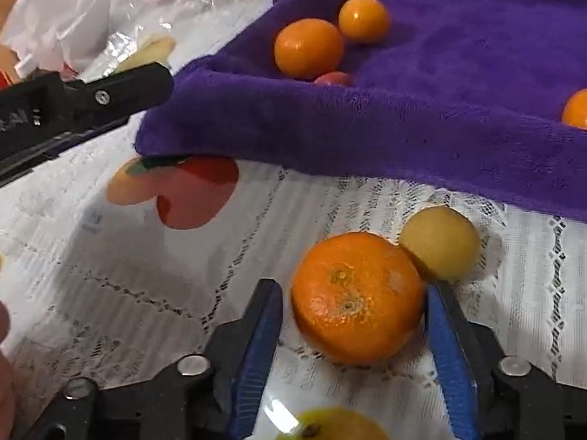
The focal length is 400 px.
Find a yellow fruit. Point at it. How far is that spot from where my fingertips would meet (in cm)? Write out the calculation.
Where the fingertips would meet: at (356, 298), depth ≈ 12.9 cm
Yellow fruit: at (440, 242), depth ≈ 12.6 cm
Ahead = object depth - fingertip depth = 12.6 - 12.9 = -0.3 cm
Right of the fingertips ≈ 2.7 cm
Down from the fingertips ≈ -1.9 cm
Total distance = √(ahead² + right² + down²) = √((-0.3)² + 2.7² + (-1.9)²) = 3.3 cm
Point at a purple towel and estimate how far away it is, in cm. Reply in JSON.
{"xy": [475, 73], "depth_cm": 20.7}
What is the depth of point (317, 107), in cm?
16.4
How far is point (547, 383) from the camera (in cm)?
6.8
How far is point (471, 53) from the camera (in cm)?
22.1
